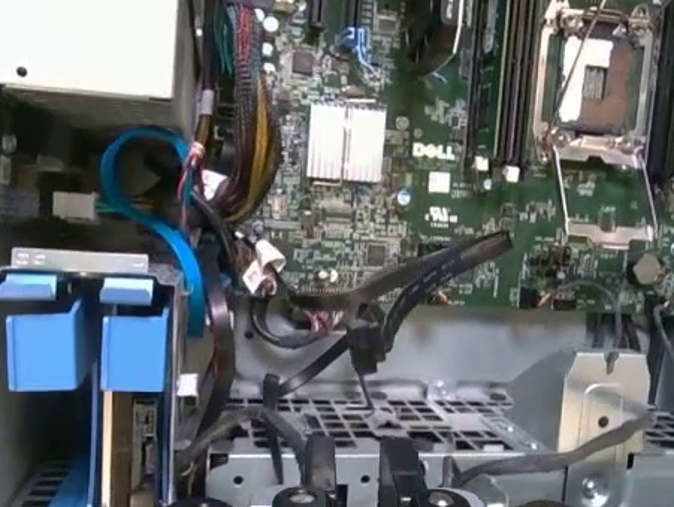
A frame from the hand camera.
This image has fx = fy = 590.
What's the camera depth reading for the point at <169, 441>?
A) 86 mm B) 213 mm C) 135 mm
B
What's farther from the viewpoint: the point at <15, 126> or the cage located at <431, 419>?
A) the cage located at <431, 419> B) the point at <15, 126>
A
Tell me the distance between the camera and the board located at <417, 211>.
A) 358 mm B) 253 mm
A
Order the point at <217, 256> and the disk located at <136, 355> by distance to the camera: which is closest?
A) the point at <217, 256> B) the disk located at <136, 355>
B
When you look at this picture and think about how far things are from the camera, which would you say is nearer, the point at <51, 365> or the point at <162, 208>?
A) the point at <51, 365> B) the point at <162, 208>
A
Which is farther out, the silver box located at <73, 20> or the point at <362, 323>?
A) the silver box located at <73, 20> B) the point at <362, 323>
B
